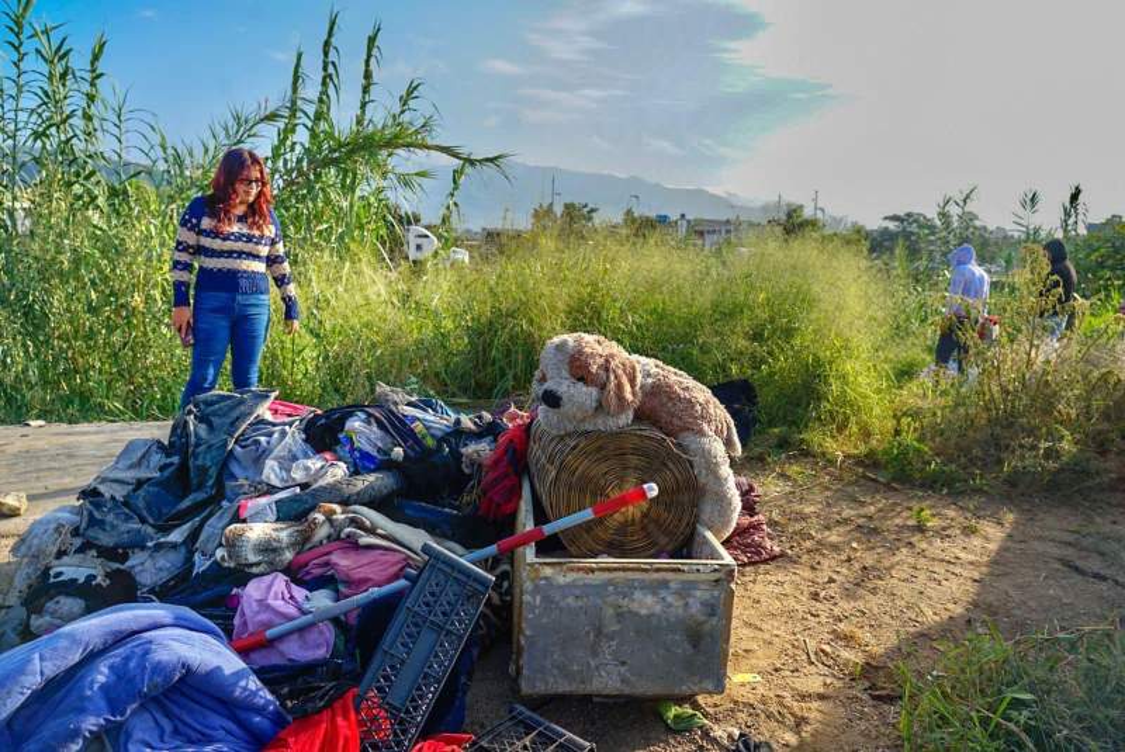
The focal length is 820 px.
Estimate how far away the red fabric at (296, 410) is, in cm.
419.5
